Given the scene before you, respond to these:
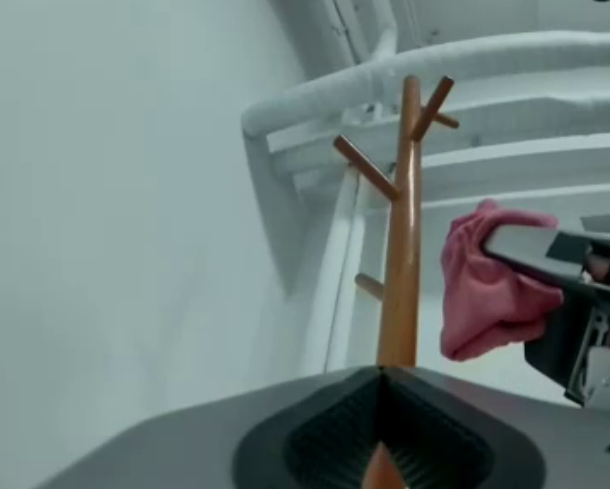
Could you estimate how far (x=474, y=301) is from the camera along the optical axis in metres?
0.139

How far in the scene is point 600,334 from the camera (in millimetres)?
93

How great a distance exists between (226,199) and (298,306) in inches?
17.56

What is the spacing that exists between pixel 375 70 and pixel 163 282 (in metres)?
0.751

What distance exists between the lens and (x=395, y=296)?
19.5 cm

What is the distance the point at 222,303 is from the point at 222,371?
192 mm

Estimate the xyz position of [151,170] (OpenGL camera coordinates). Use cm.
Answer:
(-37.1, 17.2, -59.3)

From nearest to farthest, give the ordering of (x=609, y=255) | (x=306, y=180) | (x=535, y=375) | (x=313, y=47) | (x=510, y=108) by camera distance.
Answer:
(x=609, y=255)
(x=535, y=375)
(x=510, y=108)
(x=306, y=180)
(x=313, y=47)

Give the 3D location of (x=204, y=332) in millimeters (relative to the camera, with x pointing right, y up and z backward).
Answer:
(-273, -229, -676)

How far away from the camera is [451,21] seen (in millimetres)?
1128

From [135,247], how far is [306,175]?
703 mm

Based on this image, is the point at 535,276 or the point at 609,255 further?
the point at 535,276

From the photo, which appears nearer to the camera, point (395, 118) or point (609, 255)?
point (609, 255)

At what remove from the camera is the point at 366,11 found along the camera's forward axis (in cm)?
101.9

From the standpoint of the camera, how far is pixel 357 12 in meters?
1.018

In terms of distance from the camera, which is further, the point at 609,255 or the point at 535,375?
the point at 535,375

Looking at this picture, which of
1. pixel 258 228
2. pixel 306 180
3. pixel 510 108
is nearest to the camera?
pixel 510 108

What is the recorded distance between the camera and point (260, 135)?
892 mm

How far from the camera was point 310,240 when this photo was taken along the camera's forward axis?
3.606 ft

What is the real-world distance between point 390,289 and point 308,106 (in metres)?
0.700

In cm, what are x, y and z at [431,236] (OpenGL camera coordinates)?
(43.9, 2.8, -82.6)

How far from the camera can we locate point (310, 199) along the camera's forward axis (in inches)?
44.99

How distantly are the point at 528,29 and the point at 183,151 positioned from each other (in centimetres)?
202.7
